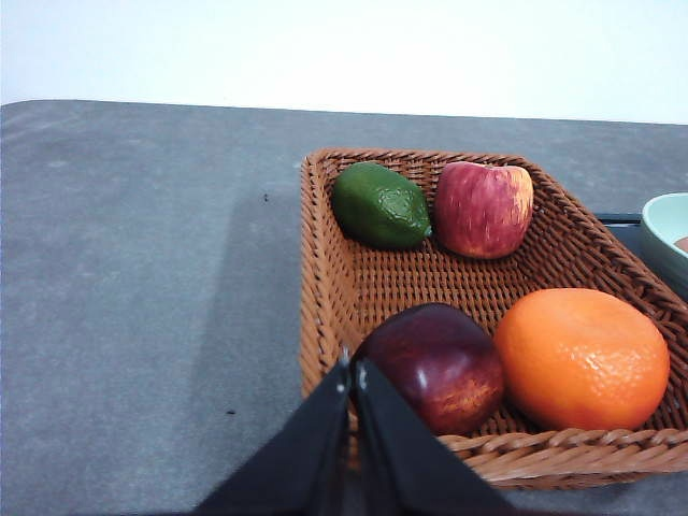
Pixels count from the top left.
The orange at pixel (582,358): less than 10 centimeters from camera? (yes/no)
No
How far away from the viewer does the dark red fruit at pixel (433,367) sit (cm)?
19.9
I'd like the distance from the camera to the red-yellow apple at pixel (483,210). Measure in cm.
33.5
I'm trying to figure out if the green lime-like fruit at pixel (380,206) or the basket at pixel (323,281) is closer to the camera. Which?
basket
Camera-to-spot at (17,213) range (cm)?
40.7
